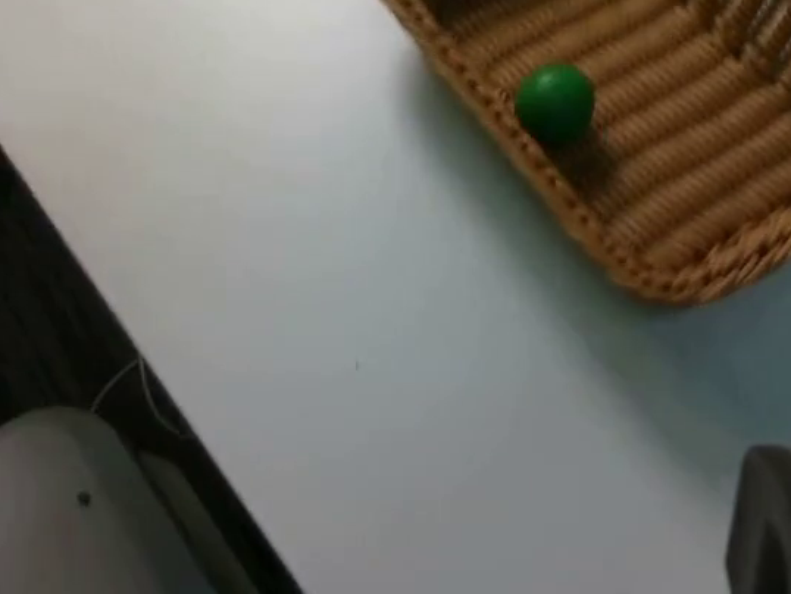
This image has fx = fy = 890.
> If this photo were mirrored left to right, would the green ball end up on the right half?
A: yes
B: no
B
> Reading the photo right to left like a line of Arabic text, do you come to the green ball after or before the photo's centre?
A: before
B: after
A
